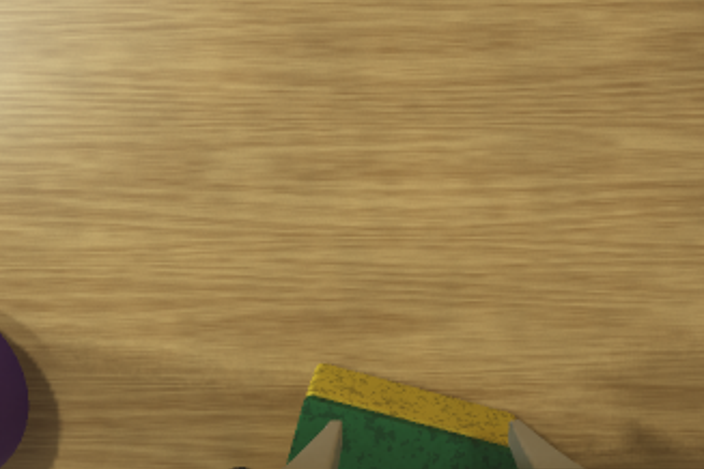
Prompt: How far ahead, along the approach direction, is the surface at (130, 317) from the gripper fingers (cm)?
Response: 10.2

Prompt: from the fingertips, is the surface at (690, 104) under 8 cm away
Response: no

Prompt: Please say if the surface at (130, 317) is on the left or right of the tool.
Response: left

